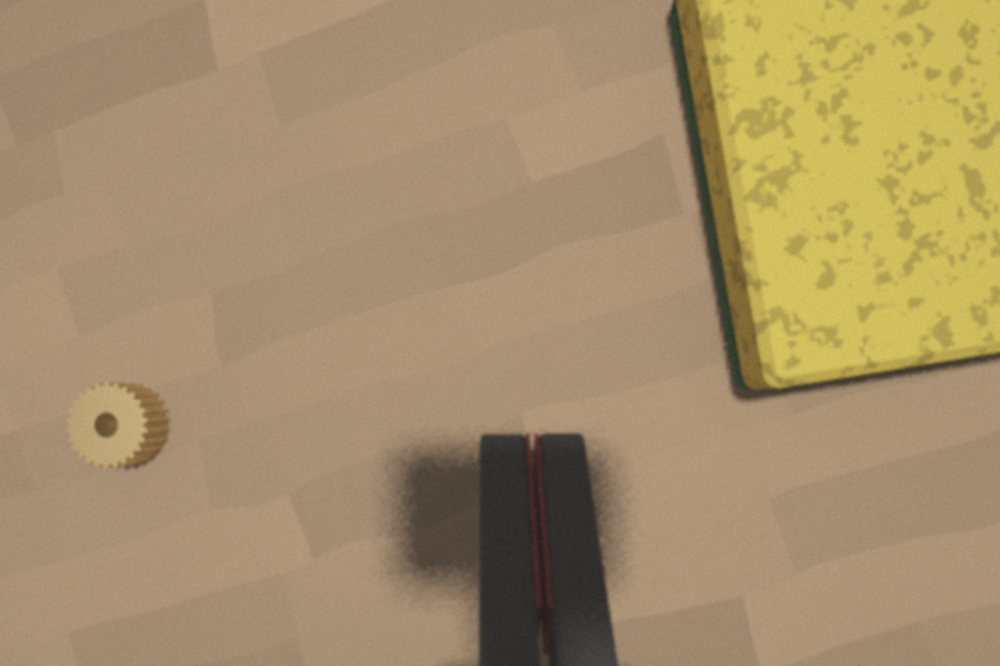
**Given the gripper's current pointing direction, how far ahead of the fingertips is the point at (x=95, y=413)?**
About 2.3cm

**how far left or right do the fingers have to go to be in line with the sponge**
6.4cm to the right

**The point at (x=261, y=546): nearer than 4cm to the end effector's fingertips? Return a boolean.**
False

